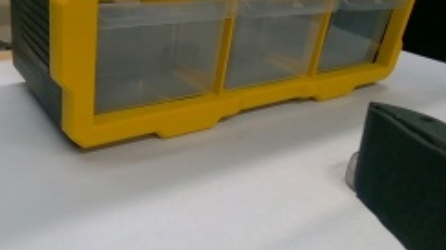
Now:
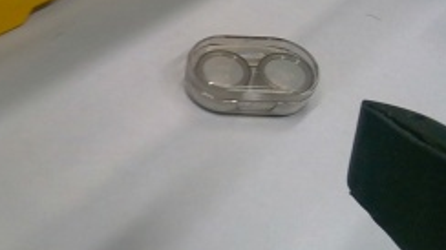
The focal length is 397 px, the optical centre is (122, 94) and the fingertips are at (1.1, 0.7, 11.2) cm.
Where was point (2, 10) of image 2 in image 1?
[204, 113]
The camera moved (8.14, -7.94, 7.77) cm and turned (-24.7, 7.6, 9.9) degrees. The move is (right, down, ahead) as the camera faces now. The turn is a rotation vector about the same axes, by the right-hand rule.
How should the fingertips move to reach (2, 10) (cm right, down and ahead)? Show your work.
In image 1: (204, 113)
Lens distortion: small
Without the rotation = (204, 113) rotated by (24.7, -7.6, -9.9) degrees = (141, -75)
Shift in x = 141 - 2 = 139 px
Pixels from centre = 141 - 122 = 19 px
Depth = (focal length · move right - pixels from centre · move ahead) / shift = (397 · 8.14 - 19 · 7.77) / 139 = (3231.58 - 147.63) / 139 = 3083.95 / 139 = 22.2 cm
Right of the camera = (x - centre x) · depth / focal length = (2 - 122) · 22.2 / 397 = -6.7 cm
Down from the camera = (y - centre y) · depth / focal length = (10 - 94) · 22.2 / 397 = -4.7 cm
From the fingertips = (right, down, depth) - fingertips = (-6.7, -4.7, 22.2) - (1.1, 0.7, 11.2) = (-7.8, -5.4, 11.0) cm
Would closing now pinch that exact spot? no
